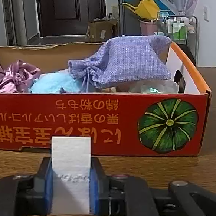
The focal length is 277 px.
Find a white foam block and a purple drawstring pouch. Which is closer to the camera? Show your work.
White foam block: pixel (71, 165), depth ≈ 12.7 cm
Purple drawstring pouch: pixel (122, 62), depth ≈ 29.7 cm
Comparison: 12.7 < 29.7
Answer: white foam block
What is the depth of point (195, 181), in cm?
22.8
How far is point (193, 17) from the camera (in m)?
1.763
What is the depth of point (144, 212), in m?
0.072
